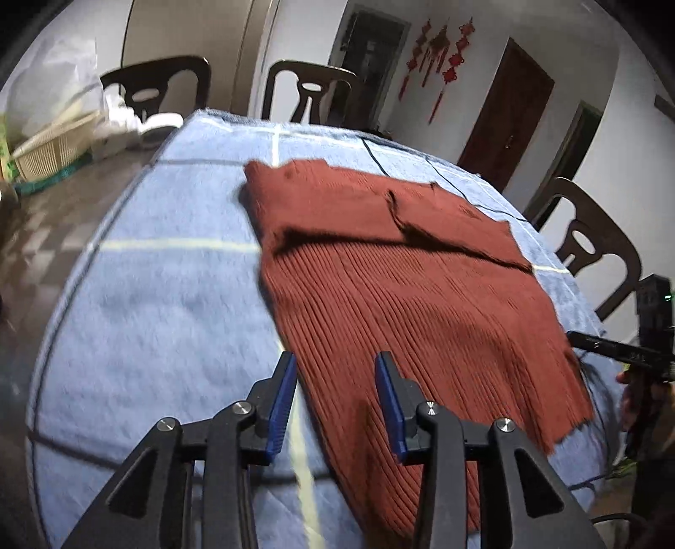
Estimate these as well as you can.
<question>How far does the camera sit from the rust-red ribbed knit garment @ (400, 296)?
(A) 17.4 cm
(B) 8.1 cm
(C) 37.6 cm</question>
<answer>A</answer>
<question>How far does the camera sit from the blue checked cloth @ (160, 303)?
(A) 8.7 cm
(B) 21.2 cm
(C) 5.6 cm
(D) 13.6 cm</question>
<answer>D</answer>
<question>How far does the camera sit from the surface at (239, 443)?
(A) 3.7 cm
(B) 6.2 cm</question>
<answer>B</answer>
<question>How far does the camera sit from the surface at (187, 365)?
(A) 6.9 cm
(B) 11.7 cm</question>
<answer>B</answer>
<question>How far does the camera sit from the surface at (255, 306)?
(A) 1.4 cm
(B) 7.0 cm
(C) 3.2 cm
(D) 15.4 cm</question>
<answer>D</answer>
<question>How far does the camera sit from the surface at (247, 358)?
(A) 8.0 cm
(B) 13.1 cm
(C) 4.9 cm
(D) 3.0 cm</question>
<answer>B</answer>
